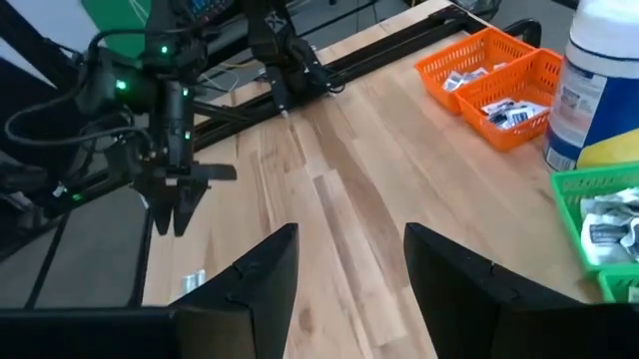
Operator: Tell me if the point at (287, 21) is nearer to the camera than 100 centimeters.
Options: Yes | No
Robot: Yes
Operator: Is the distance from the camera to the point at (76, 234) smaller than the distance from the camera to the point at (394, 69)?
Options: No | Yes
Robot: No
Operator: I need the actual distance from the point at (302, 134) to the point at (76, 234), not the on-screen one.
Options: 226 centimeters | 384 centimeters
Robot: 226 centimeters
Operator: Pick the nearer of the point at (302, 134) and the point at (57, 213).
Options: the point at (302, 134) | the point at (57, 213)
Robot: the point at (302, 134)
